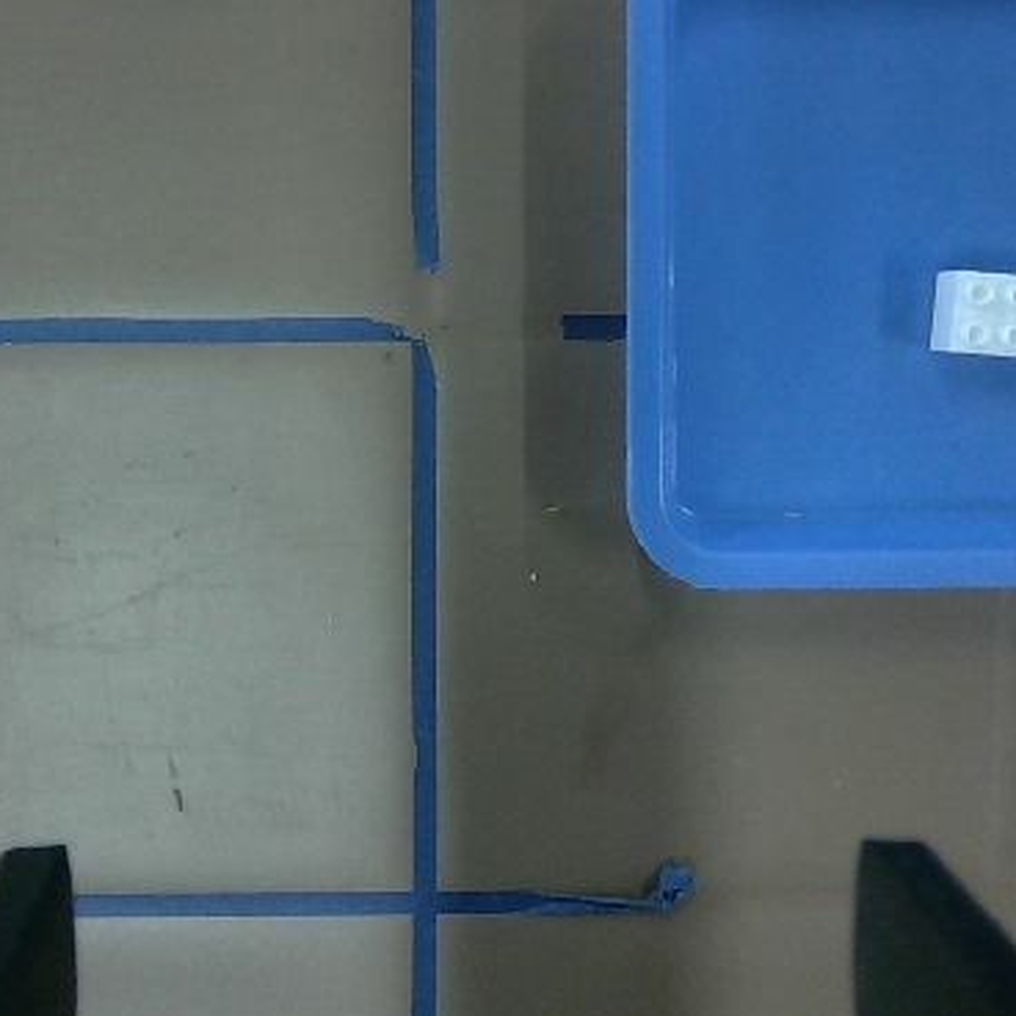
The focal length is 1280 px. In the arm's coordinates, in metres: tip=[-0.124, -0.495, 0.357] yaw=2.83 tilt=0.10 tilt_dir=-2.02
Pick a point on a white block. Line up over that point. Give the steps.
White block: pixel (987, 310)
Spot straight below the gripper: (399, 521)
Gap right in the picture ≈ 0.230 m
Gap up in the picture ≈ 0.079 m
Picture right, in the arm's axes = (cos(yaw), sin(yaw)) = (cos(2.83), sin(2.83)) = (-0.952, 0.307)
Picture up, in the arm's axes = (-sin(yaw), cos(yaw)) = (-0.307, -0.952)
Move = gap right × picture right + gap up × picture up = 0.230 × (-0.952, 0.307) + 0.079 × (-0.307, -0.952) = (-0.243, -0.005) m
Target = tip + move = (-0.124, -0.495) + (-0.243, -0.005) = (-0.367, -0.500) m
Length of the move = √((-0.243)² + (-0.005)²) = 0.243 m
Lined up before moving (within 0.02 m)? 0.243 ≥ 0.02, so no
